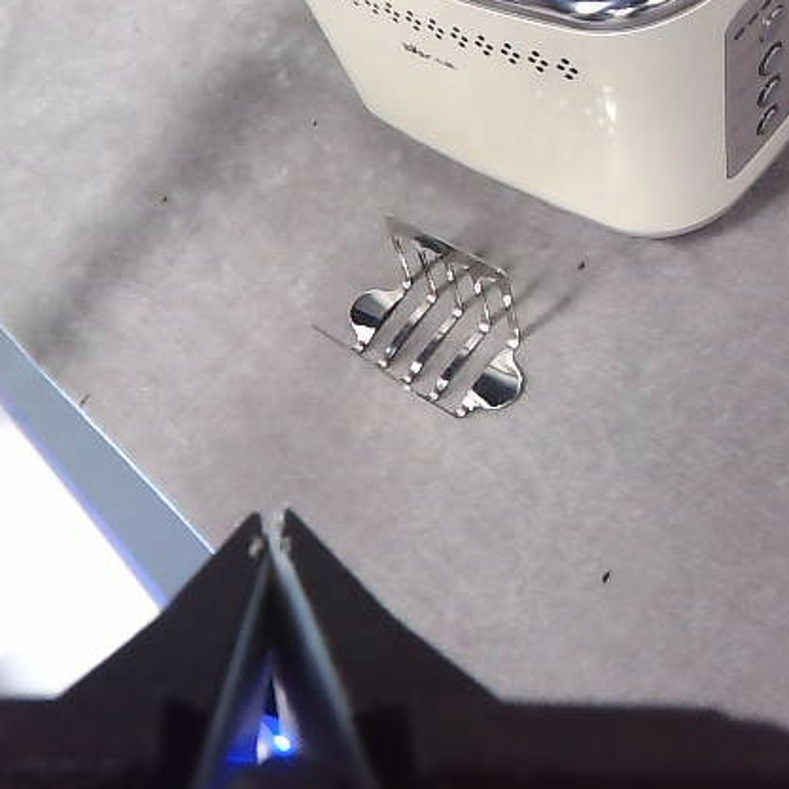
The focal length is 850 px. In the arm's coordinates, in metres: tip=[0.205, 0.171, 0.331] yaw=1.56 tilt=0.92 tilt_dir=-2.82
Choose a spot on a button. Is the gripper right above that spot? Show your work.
Button: pixel (772, 59)
Spot straight below the gripper: (541, 742)
Error right in the picture ≈ 0.135 m
Error up in the picture ≈ 0.241 m
Picture right, in the arm's axes = (cos(yaw), sin(yaw)) = (cos(1.56), sin(1.56)) = (0.011, 1.000)
Picture up, in the arm's axes = (-sin(yaw), cos(yaw)) = (-1.000, 0.011)
Move = error right × picture right + error up × picture up = 0.135 × (0.011, 1.000) + 0.241 × (-1.000, 0.011) = (-0.240, 0.138) m
New position = tip + move = (0.205, 0.171) + (-0.240, 0.138) = (-0.035, 0.309) m
Distance to move = √((-0.240)² + 0.138²) = 0.277 m
Lined up (within 0.02 m)? 0.277 ≥ 0.02, so no
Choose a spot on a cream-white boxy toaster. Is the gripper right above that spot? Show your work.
Cream-white boxy toaster: pixel (621, 69)
Spot straight below the gripper: (541, 742)
Error right in the picture ≈ 0.076 m
Error up in the picture ≈ 0.220 m
Picture right, in the arm's axes = (cos(yaw), sin(yaw)) = (cos(1.56), sin(1.56)) = (0.011, 1.000)
Picture up, in the arm's axes = (-sin(yaw), cos(yaw)) = (-1.000, 0.011)
Move = error right × picture right + error up × picture up = 0.076 × (0.011, 1.000) + 0.220 × (-1.000, 0.011) = (-0.219, 0.078) m
New position = tip + move = (0.205, 0.171) + (-0.219, 0.078) = (-0.014, 0.249) m
Distance to move = √((-0.219)² + 0.078²) = 0.232 m
Lined up (within 0.02 m)? 0.232 ≥ 0.02, so no
